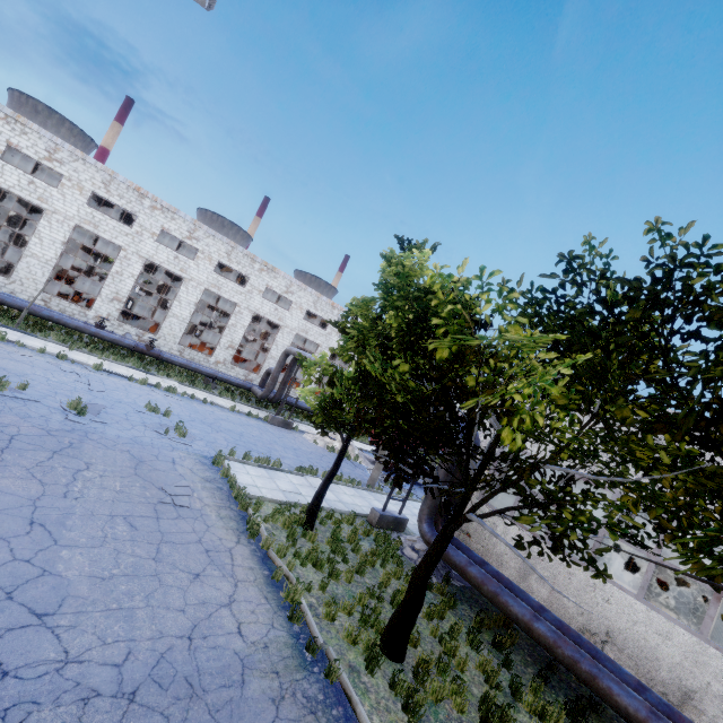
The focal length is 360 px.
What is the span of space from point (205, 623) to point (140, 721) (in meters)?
1.86

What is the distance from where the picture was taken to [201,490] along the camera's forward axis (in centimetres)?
1101

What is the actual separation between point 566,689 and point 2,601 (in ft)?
40.0

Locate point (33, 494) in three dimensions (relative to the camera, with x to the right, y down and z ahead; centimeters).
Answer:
(-692, 280, 762)

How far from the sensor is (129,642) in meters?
5.42

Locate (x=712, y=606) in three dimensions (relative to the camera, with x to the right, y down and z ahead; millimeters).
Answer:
(8460, 5899, 8719)

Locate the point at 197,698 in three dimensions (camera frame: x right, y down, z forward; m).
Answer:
(-2.30, 4.72, 5.05)

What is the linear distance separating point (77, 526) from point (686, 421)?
1012 centimetres

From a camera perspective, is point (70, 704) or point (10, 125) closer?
point (70, 704)

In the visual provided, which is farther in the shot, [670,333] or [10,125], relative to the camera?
[10,125]

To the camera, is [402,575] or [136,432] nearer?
[402,575]

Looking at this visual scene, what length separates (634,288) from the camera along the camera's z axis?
440 cm

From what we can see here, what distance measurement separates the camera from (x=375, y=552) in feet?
38.4

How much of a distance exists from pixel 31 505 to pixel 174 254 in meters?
25.0

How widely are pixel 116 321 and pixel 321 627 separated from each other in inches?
1081

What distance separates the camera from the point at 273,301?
170 ft

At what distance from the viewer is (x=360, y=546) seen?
11.4 m

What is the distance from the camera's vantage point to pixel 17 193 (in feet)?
74.9

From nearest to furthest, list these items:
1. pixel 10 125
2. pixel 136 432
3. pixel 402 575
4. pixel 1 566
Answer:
pixel 1 566, pixel 402 575, pixel 136 432, pixel 10 125

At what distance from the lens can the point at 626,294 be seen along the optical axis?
178 inches

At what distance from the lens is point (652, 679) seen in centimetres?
897

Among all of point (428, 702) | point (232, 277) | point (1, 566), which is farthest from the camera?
point (232, 277)

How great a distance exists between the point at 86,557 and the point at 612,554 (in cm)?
3130
